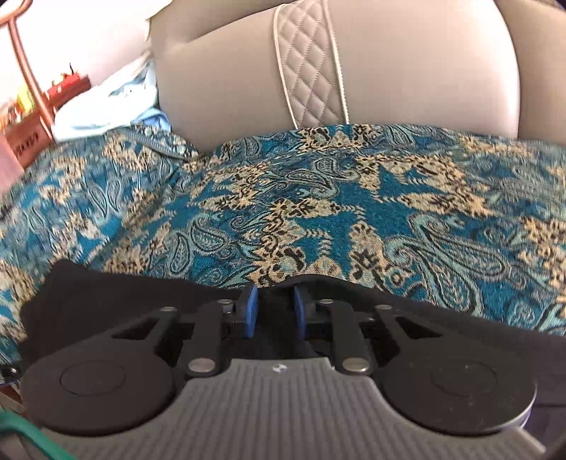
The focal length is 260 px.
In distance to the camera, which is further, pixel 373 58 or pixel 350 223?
pixel 373 58

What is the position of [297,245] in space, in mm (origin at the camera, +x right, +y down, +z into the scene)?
(15, 17, 216)

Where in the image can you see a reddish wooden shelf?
(32,131)

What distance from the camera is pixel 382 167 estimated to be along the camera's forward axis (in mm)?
261

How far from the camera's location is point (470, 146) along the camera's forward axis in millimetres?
260

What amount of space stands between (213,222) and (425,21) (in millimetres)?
388

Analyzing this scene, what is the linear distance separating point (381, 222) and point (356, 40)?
0.866 ft

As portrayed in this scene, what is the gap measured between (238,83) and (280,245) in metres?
0.305

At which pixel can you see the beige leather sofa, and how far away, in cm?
(389, 70), 29.2 cm

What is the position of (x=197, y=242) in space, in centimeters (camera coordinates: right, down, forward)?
(-8.5, 1.9, 26.8)

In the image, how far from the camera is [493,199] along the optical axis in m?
0.173

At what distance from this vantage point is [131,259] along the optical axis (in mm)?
289

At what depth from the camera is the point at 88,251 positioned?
1.126 ft

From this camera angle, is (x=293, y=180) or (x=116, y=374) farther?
(x=293, y=180)

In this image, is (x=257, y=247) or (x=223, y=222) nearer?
(x=257, y=247)

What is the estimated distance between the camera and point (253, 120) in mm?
415

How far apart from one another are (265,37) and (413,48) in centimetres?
22.0

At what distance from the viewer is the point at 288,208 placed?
0.258m

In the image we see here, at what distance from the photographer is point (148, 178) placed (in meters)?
0.445
